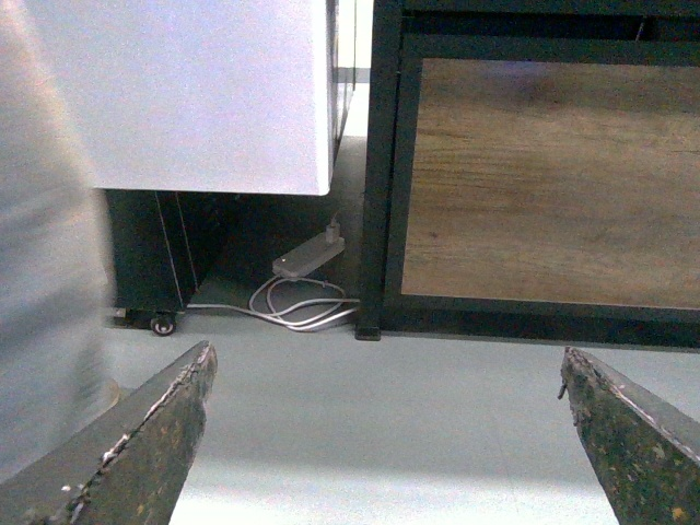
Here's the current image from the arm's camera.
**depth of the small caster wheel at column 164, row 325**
Close to 89.4 cm.

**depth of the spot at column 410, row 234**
Close to 76.8 cm.

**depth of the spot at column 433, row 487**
Close to 66.5 cm.

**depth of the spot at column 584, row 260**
Close to 77.7 cm.

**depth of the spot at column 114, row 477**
Close to 6.4 cm.

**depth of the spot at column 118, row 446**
Close to 6.6 cm.

